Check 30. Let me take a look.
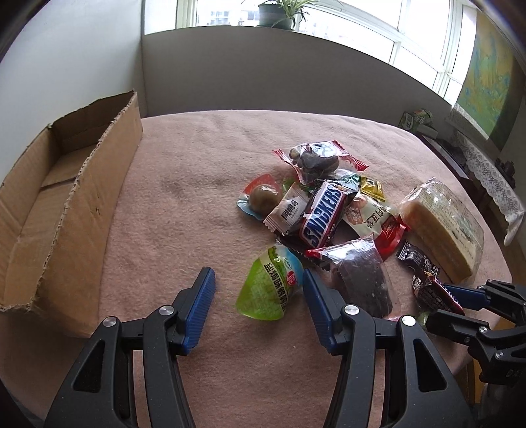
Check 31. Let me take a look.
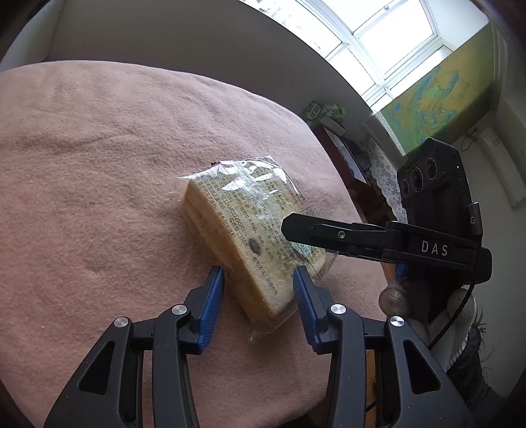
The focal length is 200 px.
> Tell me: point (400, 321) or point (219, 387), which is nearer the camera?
point (400, 321)
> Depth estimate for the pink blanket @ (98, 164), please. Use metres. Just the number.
0.110
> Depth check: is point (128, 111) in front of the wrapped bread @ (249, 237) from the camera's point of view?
No
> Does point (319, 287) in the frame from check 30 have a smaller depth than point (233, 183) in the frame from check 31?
Yes
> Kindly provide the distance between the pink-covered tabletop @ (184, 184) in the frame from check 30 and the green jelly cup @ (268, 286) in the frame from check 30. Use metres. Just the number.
0.122
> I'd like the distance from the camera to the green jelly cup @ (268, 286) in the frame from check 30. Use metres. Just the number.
0.099
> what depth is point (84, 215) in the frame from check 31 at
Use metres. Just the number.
0.092
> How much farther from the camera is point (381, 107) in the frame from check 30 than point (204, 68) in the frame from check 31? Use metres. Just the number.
0.140
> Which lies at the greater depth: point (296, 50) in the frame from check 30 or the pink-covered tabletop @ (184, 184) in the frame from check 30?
point (296, 50) in the frame from check 30
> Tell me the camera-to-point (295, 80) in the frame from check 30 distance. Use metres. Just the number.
0.588
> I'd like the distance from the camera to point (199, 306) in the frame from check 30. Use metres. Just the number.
0.085
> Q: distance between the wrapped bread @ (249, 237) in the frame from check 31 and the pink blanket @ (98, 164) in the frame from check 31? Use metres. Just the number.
0.123
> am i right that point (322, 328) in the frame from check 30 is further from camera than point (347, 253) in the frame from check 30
No
